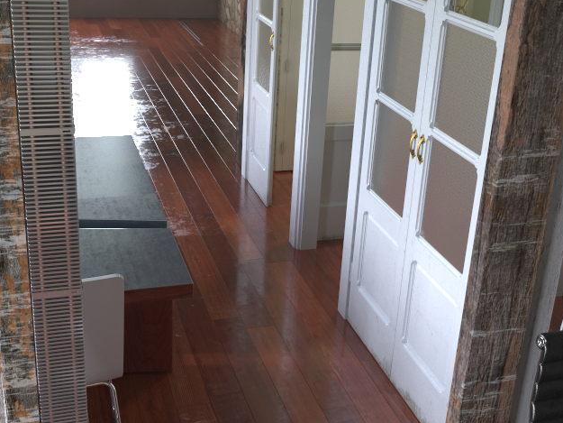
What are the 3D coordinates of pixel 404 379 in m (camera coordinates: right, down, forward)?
(0.52, 0.70, 3.36)

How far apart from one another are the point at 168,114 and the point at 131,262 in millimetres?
4190

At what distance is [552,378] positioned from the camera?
197 centimetres

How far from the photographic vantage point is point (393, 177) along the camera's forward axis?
11.0 feet

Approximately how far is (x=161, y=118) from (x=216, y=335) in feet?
11.4

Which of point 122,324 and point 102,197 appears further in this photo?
point 102,197

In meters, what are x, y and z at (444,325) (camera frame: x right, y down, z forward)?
(0.62, 0.43, 3.01)

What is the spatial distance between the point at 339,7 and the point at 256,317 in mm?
1704

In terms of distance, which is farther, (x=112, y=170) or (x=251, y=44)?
(x=251, y=44)

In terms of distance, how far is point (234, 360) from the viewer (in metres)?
3.59

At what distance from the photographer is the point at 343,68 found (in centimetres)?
440

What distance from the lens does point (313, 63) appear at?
13.8 ft

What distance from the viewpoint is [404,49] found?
3167 millimetres

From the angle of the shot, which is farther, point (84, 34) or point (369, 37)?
point (84, 34)

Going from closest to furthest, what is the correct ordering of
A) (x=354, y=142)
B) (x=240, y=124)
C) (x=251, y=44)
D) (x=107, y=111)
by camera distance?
(x=354, y=142)
(x=251, y=44)
(x=240, y=124)
(x=107, y=111)

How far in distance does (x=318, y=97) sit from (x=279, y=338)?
134cm

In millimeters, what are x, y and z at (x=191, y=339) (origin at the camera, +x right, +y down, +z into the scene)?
(-417, 593, 3731)

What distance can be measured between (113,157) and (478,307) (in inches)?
92.0

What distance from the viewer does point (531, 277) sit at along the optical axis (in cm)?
223

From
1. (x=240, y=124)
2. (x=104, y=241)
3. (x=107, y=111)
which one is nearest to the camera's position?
(x=104, y=241)

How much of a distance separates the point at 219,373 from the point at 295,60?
270 centimetres

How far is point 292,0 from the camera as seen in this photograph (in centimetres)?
534

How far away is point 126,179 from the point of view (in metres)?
3.75
